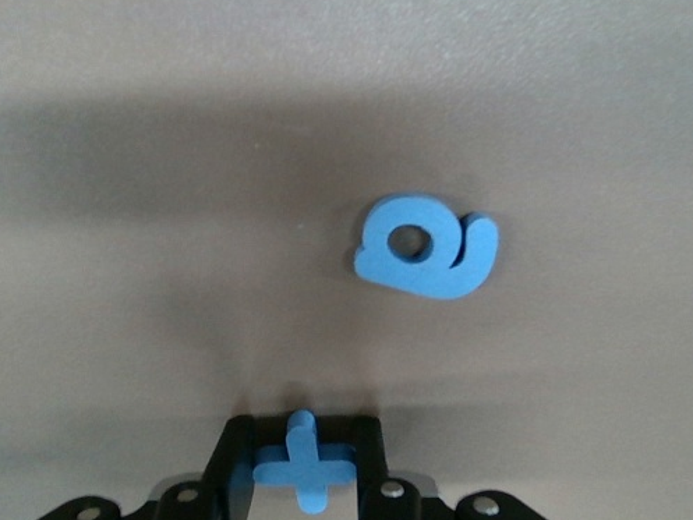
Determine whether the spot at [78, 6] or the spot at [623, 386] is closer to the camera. spot at [78, 6]
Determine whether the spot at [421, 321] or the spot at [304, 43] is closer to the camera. spot at [304, 43]
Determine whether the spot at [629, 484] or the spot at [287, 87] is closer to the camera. spot at [287, 87]
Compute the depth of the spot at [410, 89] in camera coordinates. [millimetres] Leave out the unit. 126
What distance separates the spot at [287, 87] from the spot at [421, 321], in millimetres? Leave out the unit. 69
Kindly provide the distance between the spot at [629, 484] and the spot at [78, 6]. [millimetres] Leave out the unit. 196
